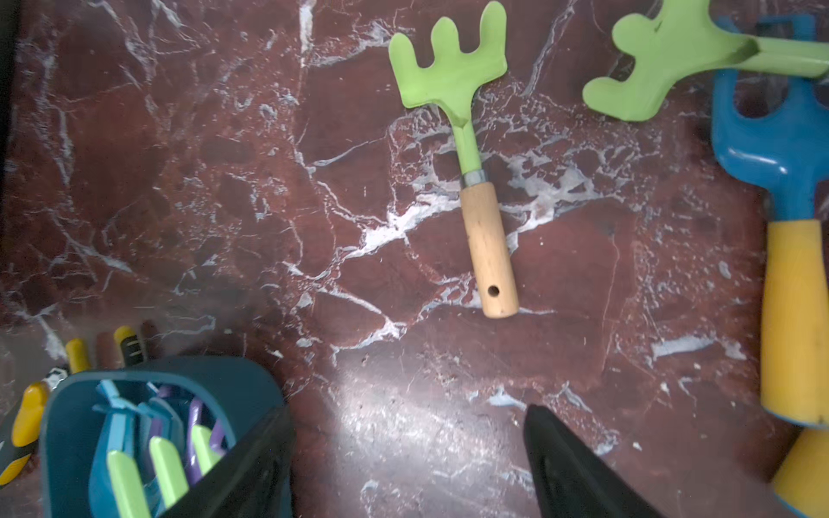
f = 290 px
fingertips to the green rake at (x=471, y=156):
0.15 m
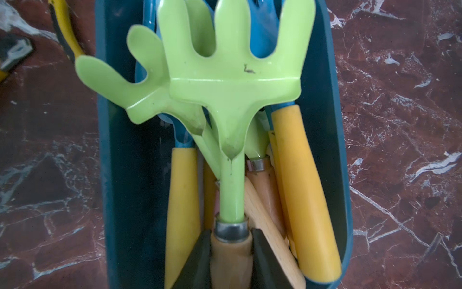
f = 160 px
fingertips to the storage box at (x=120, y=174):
0.08 m
